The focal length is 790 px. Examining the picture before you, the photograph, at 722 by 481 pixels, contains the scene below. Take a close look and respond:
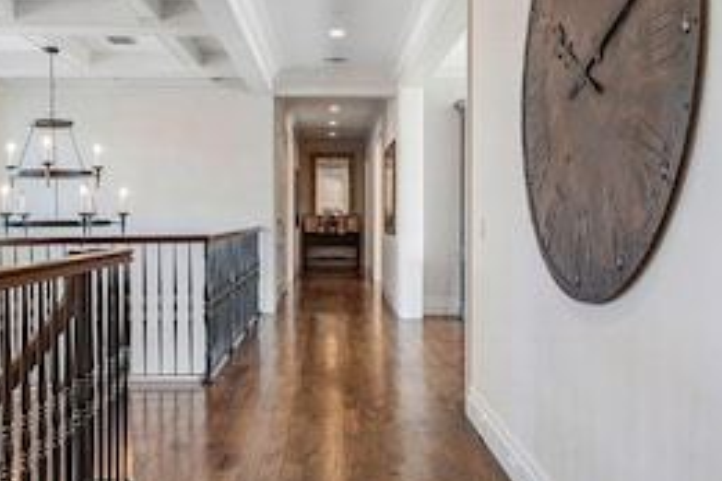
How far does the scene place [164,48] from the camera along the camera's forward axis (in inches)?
303

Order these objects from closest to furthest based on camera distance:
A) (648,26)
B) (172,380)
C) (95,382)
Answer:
(648,26)
(95,382)
(172,380)

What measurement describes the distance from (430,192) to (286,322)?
1979mm

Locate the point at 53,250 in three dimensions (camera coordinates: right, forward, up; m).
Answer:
(-3.36, 8.45, -0.10)

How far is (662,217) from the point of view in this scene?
180cm

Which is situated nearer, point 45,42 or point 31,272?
point 31,272

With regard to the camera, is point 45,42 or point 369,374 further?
point 45,42

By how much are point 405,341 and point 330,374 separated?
139 centimetres

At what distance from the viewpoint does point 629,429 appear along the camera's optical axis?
6.80 ft

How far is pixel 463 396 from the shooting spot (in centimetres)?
463

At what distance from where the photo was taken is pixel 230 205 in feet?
29.4

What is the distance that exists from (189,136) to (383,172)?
2703 mm

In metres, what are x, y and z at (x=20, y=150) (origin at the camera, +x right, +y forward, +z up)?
(-3.85, 8.72, 1.02)

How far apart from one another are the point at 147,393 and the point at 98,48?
4.49 meters

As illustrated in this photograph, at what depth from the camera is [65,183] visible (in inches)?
348

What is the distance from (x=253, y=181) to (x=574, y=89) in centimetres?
687

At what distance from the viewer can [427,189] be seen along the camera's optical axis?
26.6 feet

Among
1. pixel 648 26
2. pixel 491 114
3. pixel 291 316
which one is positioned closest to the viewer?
pixel 648 26

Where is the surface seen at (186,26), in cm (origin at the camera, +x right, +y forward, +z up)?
(-138, 612, 169)

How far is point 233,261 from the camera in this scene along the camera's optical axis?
6.55 m

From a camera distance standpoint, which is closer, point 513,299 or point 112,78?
point 513,299

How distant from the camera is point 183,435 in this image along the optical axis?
156 inches

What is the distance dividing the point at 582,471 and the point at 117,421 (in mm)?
1801
